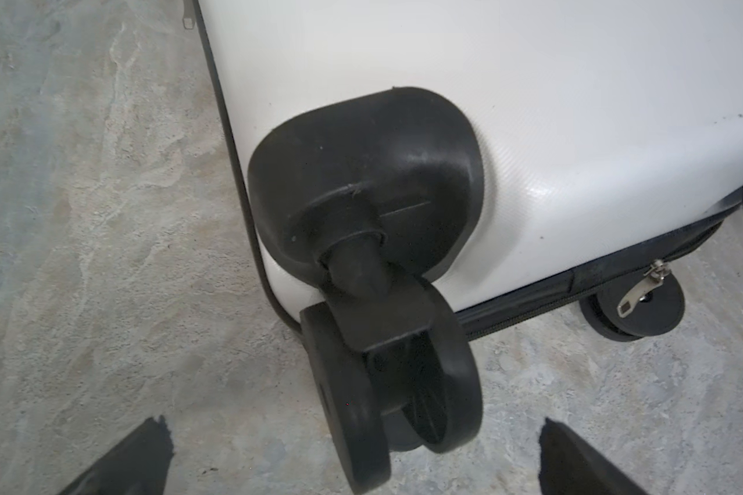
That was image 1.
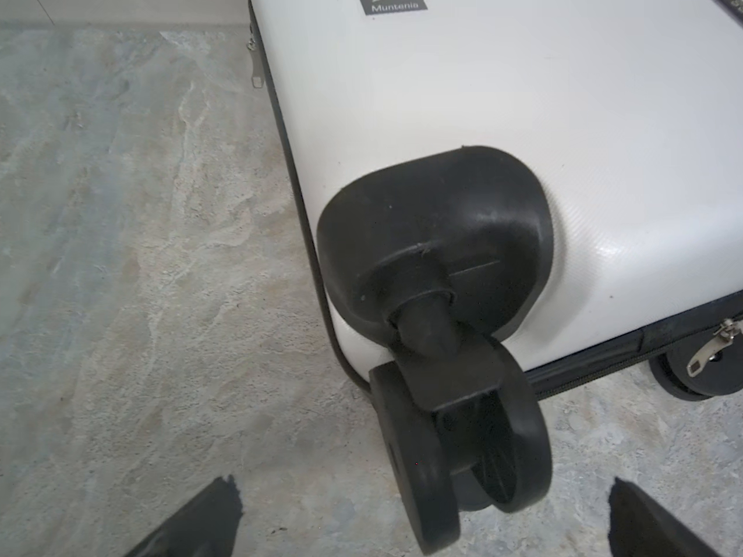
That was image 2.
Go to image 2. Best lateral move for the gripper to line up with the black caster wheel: right.
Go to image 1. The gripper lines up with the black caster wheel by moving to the right.
